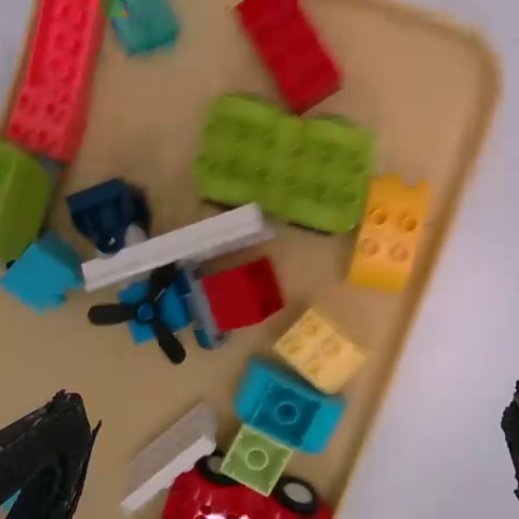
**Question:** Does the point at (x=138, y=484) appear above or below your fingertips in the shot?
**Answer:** below

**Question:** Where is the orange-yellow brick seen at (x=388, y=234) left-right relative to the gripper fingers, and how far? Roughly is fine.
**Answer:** 5cm to the right

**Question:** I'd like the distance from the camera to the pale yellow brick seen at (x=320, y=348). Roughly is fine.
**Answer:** about 24cm

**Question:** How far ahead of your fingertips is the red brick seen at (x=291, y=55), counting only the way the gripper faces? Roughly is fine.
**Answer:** about 19cm

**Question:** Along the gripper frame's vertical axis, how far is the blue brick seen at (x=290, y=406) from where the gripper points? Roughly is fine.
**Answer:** 11cm down

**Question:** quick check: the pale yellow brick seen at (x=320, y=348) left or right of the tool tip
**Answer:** right

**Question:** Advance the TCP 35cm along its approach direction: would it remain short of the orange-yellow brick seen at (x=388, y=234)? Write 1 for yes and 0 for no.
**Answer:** 0

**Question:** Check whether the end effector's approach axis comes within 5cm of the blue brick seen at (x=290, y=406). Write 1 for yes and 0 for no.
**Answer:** 0

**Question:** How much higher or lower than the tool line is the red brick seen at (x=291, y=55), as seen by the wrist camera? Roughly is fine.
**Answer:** 7cm up

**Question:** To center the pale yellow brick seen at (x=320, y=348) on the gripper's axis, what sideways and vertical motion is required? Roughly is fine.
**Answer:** 2cm to the right / 8cm down

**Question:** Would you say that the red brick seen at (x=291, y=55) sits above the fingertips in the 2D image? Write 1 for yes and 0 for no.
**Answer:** 1

